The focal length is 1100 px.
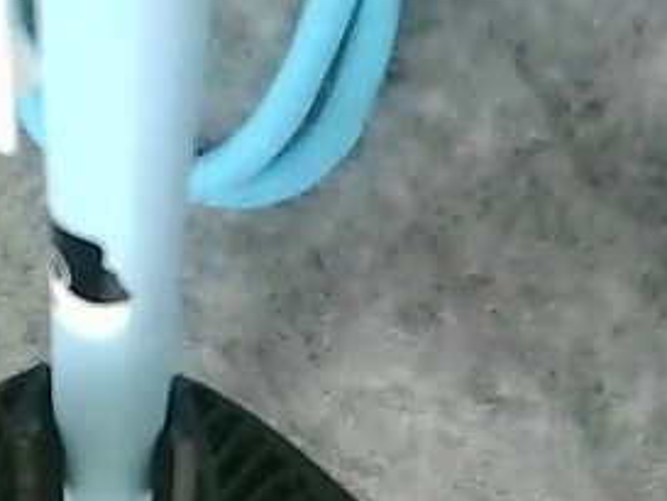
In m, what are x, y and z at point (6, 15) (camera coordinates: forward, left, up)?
(0.131, 0.040, 0.029)

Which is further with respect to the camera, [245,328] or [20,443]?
[245,328]

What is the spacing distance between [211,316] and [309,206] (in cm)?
2.3

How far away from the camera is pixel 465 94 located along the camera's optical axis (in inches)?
5.74

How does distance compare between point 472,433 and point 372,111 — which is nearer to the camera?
point 372,111

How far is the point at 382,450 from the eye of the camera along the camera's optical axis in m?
0.176

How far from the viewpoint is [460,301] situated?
0.163 metres

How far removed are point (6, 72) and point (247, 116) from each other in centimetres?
3.2

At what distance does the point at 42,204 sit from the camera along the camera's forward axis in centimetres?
15.0

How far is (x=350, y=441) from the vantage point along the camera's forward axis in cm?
17.5

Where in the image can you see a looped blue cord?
(289, 101)

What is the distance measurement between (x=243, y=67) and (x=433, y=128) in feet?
0.087

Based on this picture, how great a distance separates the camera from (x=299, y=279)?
0.522 feet

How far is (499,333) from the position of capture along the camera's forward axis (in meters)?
0.166

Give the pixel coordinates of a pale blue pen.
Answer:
(116, 15)

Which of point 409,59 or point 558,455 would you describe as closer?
point 409,59

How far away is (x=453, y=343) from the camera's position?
166 mm

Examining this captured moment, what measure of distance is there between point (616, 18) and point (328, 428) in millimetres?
74

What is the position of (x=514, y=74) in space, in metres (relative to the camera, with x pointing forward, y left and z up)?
(0.145, -0.023, 0.023)
